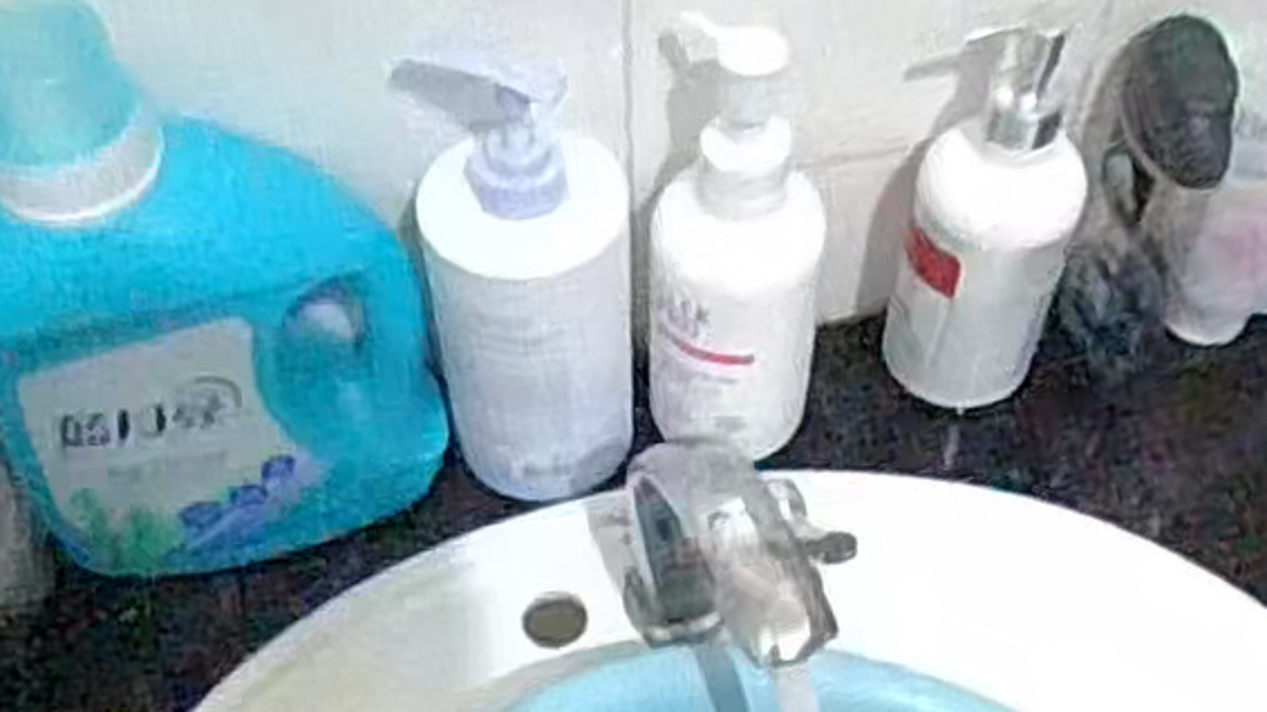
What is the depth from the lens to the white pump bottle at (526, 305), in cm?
60.0
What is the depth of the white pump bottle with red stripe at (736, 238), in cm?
59.7
